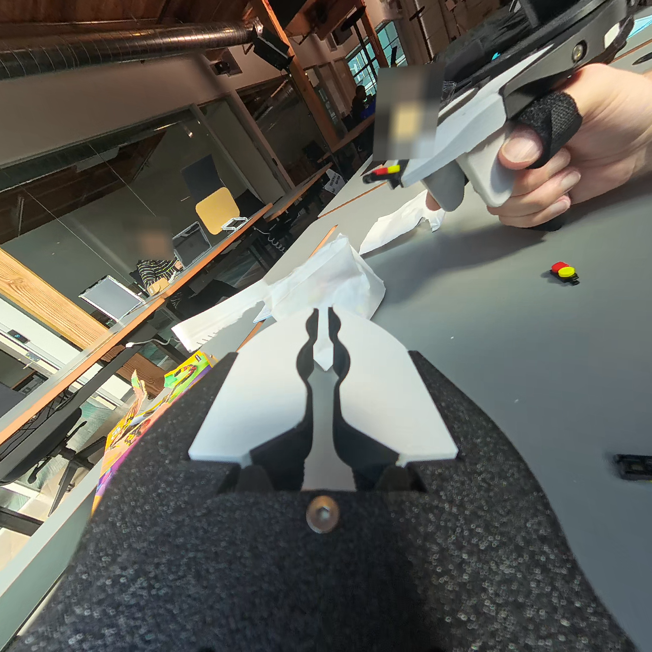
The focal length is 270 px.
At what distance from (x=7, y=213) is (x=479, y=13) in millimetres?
7254

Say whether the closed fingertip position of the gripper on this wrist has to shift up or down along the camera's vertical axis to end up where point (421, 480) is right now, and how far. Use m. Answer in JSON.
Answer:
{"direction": "down", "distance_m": 0.042}

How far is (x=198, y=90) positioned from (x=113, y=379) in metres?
4.692

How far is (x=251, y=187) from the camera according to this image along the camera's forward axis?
496.8cm

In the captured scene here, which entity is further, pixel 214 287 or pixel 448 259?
pixel 214 287

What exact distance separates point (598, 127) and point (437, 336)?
15.2 centimetres

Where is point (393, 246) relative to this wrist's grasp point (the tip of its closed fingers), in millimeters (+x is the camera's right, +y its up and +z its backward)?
(97, 105, -246)

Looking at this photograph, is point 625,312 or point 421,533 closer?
point 421,533

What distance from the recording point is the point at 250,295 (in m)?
0.252

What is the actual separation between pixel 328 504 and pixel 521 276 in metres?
0.233

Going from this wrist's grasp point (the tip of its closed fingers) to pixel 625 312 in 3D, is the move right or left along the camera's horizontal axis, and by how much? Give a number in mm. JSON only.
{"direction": "right", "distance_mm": 166}

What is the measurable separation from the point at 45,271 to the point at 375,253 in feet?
12.678

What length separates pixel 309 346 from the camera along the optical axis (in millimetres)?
102

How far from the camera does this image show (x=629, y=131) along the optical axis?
15.9 cm

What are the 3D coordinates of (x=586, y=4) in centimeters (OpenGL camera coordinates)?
(13.0, 16.1, -13.7)

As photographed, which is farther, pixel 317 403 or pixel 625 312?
pixel 317 403

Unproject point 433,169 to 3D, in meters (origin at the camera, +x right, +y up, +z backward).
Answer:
(0.059, 0.085, -0.149)

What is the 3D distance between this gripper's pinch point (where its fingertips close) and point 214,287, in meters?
2.627

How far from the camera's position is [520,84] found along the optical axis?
0.435 feet

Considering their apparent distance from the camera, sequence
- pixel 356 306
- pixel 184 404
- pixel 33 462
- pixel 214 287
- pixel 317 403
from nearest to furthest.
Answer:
pixel 184 404
pixel 317 403
pixel 356 306
pixel 33 462
pixel 214 287

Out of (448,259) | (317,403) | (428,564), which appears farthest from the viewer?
(448,259)

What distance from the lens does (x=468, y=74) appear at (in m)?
1.127

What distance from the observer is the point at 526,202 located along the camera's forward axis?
0.631 feet

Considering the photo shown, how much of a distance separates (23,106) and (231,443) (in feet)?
15.770

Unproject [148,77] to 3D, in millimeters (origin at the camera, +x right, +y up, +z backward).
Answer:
(-2528, 3527, -3889)

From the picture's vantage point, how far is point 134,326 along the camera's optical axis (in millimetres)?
1437

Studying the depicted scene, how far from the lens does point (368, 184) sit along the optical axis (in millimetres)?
805
